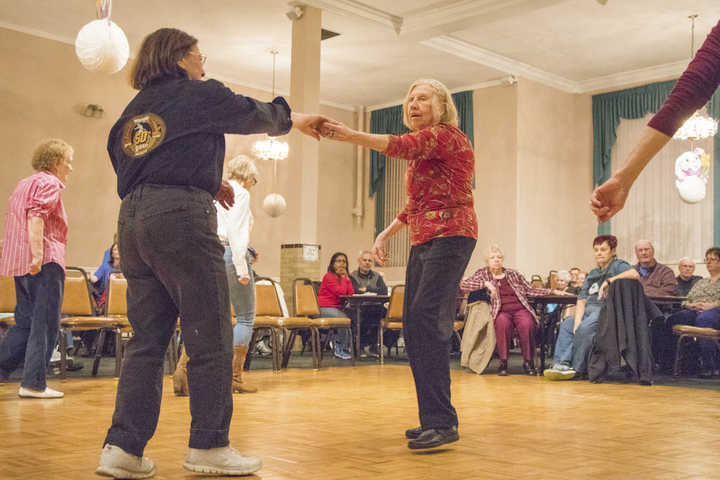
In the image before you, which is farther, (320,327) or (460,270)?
(320,327)

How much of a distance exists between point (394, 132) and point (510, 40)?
300 cm

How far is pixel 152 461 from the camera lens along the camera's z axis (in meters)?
2.18

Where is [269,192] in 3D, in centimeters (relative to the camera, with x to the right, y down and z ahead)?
(-139, -72, 1155)

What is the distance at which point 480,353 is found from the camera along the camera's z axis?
6.32 meters

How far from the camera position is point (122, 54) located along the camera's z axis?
5.15 metres

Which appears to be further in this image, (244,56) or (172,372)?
(244,56)

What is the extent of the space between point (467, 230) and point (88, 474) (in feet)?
4.91

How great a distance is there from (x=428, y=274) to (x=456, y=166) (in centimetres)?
42

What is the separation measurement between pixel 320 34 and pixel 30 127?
3.78 m

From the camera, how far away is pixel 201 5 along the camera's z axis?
8.72 m

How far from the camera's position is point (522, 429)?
3.14 metres

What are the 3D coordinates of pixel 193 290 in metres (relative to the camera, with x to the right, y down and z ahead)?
(-0.46, 0.14, 2.08)

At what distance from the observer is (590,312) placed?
5938 mm

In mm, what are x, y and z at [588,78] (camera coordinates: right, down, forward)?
(3576, -2527, 11742)

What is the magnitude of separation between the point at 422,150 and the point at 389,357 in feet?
18.5

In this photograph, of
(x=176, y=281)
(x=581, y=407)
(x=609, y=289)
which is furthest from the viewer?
(x=609, y=289)

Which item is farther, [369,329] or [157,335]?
[369,329]

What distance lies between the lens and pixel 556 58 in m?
10.8

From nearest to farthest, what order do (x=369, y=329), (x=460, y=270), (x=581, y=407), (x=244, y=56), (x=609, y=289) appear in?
(x=460, y=270) < (x=581, y=407) < (x=609, y=289) < (x=369, y=329) < (x=244, y=56)

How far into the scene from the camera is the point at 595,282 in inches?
236

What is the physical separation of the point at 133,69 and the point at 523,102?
382 inches

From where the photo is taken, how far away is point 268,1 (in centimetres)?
853
